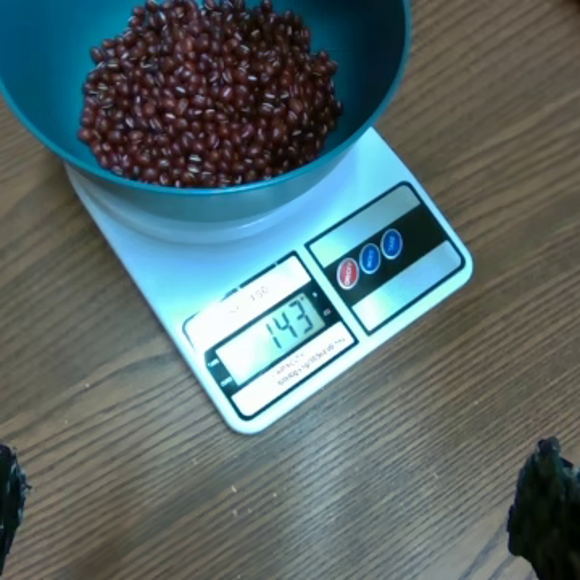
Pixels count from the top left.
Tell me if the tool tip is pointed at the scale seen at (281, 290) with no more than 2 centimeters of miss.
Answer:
No
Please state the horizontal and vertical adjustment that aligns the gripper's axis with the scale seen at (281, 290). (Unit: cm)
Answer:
To line the gripper up with the scale seen at (281, 290) in its own frame, it should move 0.2 centimeters to the right and 4.0 centimeters down.
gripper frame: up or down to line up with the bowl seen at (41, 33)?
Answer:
In the gripper's own frame, pointing straight at the bowl seen at (41, 33) requires the gripper to move up.
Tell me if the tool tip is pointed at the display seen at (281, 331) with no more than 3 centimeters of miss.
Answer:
No
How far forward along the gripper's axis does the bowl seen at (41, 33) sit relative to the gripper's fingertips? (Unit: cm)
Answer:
About 18.2 centimeters.
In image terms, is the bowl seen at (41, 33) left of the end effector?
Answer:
Yes
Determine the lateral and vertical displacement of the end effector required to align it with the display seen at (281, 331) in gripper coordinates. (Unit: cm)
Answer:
Move the gripper 0.2 centimeters to the right and 5.6 centimeters down.
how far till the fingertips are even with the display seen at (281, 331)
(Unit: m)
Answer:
About 0.149 meters.
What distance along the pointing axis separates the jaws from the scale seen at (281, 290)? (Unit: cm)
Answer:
I'd say 16.1 centimeters.
